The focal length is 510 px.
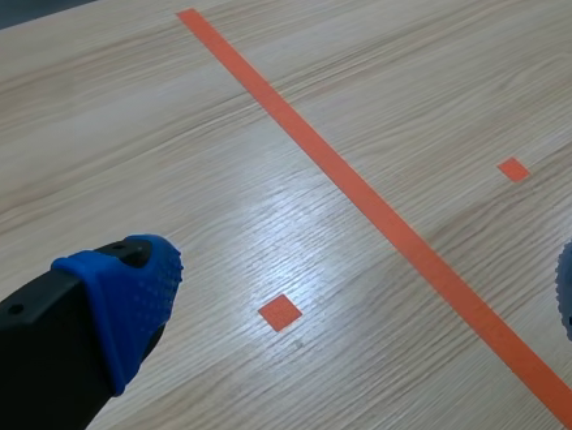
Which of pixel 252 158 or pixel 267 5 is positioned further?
pixel 267 5

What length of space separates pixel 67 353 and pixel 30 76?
43.6 cm

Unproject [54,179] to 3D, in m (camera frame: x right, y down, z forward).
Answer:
(-0.168, -0.026, 0.387)

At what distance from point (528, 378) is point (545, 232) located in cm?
11.3

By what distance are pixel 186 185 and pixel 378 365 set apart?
18.7 centimetres

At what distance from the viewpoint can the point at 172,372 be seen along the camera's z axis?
299 millimetres

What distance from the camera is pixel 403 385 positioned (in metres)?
0.290

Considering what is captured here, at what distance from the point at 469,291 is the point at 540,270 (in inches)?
2.14

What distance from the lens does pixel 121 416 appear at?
285mm

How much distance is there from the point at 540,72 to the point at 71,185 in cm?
40.8

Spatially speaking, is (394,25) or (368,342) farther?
(394,25)

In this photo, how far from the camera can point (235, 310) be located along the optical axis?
0.321 m

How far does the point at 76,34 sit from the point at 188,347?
33.0 centimetres

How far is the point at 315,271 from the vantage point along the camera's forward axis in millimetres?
337

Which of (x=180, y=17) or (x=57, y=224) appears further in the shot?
(x=180, y=17)

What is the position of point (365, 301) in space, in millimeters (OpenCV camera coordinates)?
(51, 55, 323)

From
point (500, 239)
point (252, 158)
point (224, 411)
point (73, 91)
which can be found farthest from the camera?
point (73, 91)

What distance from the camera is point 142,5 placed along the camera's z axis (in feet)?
1.687

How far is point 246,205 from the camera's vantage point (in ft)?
1.215

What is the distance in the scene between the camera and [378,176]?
384mm

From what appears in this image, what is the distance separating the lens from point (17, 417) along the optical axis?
7.4 cm

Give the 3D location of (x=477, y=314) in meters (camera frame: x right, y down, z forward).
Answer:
(0.122, 0.064, 0.315)

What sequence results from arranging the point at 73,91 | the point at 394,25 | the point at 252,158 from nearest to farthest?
the point at 252,158
the point at 73,91
the point at 394,25
